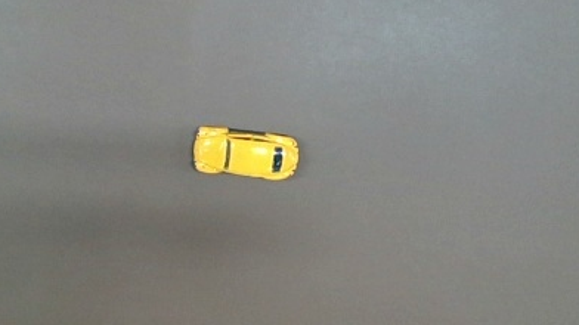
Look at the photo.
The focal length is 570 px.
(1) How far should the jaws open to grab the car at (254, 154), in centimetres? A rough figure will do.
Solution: Approximately 4 cm.
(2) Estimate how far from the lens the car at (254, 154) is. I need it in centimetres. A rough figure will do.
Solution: It's 55 cm away.
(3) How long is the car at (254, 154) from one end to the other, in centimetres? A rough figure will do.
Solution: 10 cm end to end.
